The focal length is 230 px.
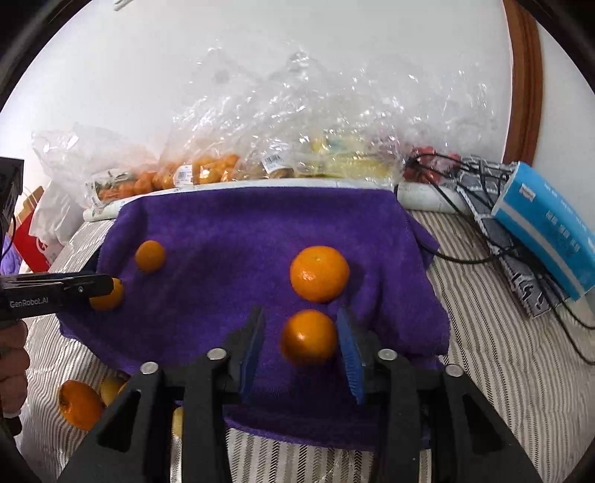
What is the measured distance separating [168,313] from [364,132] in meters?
0.28

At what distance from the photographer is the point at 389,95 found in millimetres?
266

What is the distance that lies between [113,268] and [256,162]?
0.23 metres

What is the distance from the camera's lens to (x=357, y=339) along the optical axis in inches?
3.30

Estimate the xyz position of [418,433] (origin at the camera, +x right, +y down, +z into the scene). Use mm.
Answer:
(30, 46, 39)

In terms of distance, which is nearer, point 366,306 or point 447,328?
point 447,328

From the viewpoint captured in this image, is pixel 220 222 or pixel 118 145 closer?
pixel 220 222

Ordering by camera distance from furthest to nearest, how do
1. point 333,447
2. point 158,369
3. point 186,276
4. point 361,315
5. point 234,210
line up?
point 234,210 > point 186,276 > point 361,315 > point 333,447 > point 158,369

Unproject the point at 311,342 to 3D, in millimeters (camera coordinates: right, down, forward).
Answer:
(4, 43, 104)

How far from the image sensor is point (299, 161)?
0.26m

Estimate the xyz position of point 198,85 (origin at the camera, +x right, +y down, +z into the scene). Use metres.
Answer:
(-0.166, -0.268, 0.265)

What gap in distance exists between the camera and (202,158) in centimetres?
32.7

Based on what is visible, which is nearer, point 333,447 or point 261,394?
point 333,447

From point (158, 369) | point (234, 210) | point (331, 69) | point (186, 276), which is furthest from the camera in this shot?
point (331, 69)

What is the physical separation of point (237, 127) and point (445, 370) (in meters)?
0.37

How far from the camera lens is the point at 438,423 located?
4.7cm

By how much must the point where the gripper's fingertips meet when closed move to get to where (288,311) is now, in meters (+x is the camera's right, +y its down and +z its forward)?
(-0.011, 0.006, 0.032)

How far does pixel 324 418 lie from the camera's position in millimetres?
104

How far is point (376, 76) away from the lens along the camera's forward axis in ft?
0.87

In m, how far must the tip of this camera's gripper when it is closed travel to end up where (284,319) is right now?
0.03

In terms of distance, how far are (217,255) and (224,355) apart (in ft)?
0.50

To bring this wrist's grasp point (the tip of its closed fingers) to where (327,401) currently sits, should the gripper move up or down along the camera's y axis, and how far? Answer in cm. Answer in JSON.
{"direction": "down", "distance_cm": 4.9}

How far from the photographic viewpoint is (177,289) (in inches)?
7.24

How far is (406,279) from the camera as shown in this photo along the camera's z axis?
0.14 metres

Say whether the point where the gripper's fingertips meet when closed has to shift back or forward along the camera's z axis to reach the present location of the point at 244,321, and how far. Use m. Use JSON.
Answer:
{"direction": "forward", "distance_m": 0.029}

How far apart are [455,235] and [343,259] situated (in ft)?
0.51

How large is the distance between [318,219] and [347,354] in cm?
16.3
